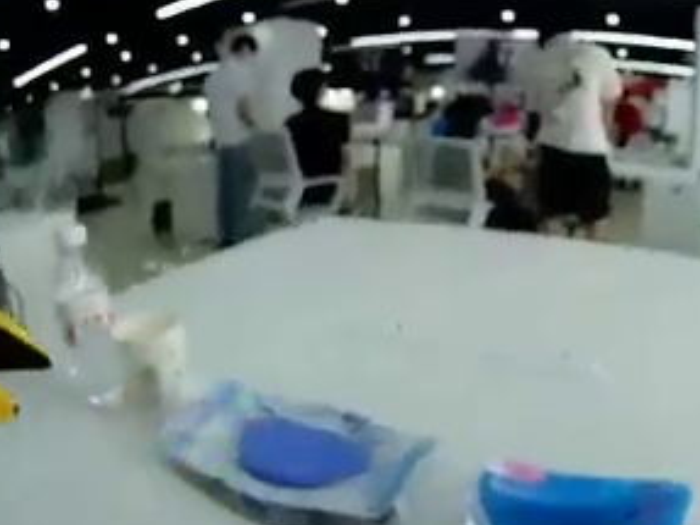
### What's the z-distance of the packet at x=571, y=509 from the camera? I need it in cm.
The depth is 25.3 centimetres.

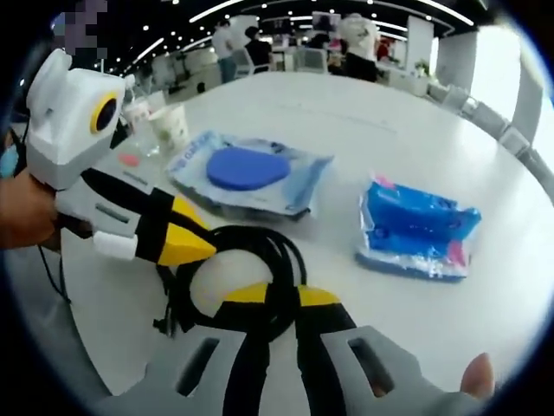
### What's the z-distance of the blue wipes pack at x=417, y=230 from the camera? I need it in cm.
The depth is 12.9 centimetres.

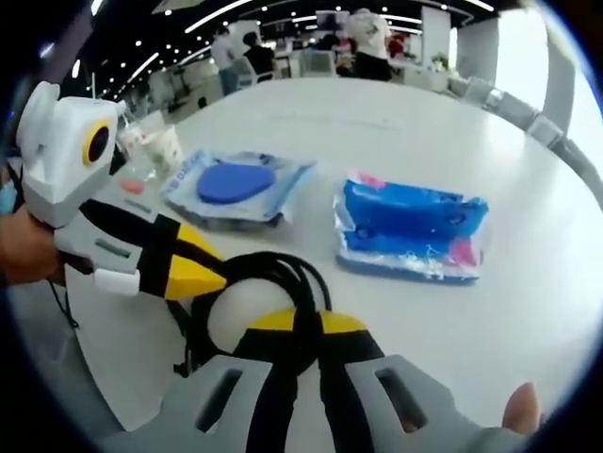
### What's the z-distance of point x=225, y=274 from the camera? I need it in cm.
The depth is 15.1 centimetres.

